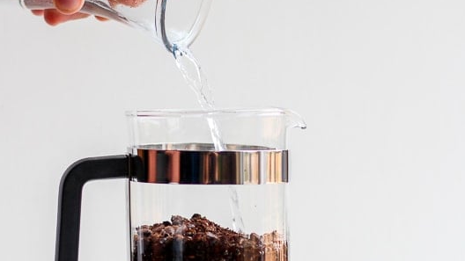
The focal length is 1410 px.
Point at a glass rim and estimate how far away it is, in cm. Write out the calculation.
Pixel: (207, 112)
Edge pixels: (124, 113), (293, 112)
Apparent size = √((293 - 124)² + (113 - 112)²) = 169 px
Physical size ≈ 10.3 cm
Distance from the camera = focal length · physical size / apparent size = 1410 · 10.3 / 169 = 85.9 cm
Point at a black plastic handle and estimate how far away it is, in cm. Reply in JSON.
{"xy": [70, 249], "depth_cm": 87.8}
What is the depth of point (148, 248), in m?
0.853
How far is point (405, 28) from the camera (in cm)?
114.4
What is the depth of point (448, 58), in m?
1.151
